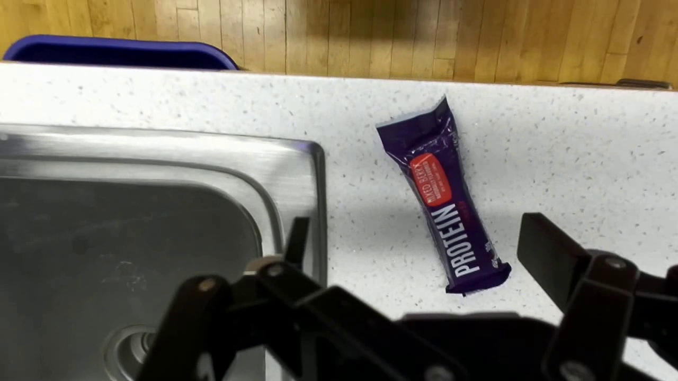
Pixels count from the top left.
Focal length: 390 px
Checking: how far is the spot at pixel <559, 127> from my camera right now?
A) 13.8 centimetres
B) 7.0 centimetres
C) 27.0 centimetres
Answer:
C
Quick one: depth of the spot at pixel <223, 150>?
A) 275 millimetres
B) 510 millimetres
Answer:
A
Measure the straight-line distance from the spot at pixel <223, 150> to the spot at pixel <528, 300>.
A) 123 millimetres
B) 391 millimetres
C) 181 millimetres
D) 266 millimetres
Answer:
D
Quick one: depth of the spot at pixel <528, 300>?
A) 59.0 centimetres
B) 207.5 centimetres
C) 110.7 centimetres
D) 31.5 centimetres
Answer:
D
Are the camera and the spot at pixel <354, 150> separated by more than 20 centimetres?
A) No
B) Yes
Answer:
B
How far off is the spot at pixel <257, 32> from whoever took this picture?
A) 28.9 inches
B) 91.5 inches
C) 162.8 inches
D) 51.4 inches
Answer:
D
